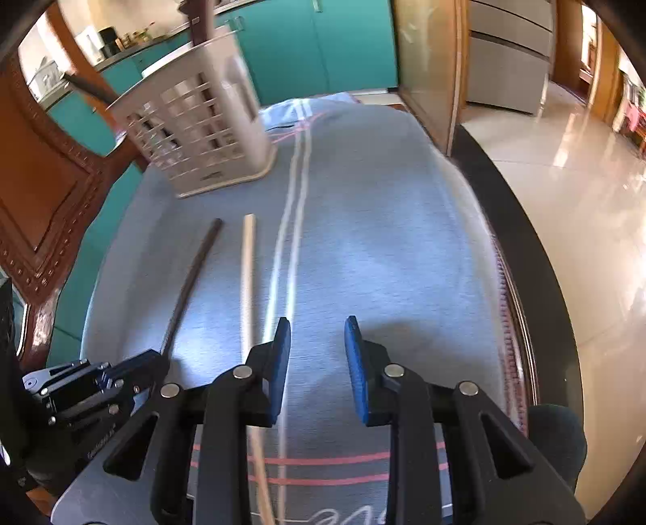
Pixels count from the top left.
The distance between the camera and the surface at (x=466, y=437) comes out to 4.6 cm.
Measured from the camera, the surface at (x=293, y=148) is 26.3 cm away.
Given the surface at (x=461, y=394) and the surface at (x=159, y=101), the farther one from the lens is the surface at (x=159, y=101).
The surface at (x=380, y=123) appears at a camera distance of 22.2 cm.
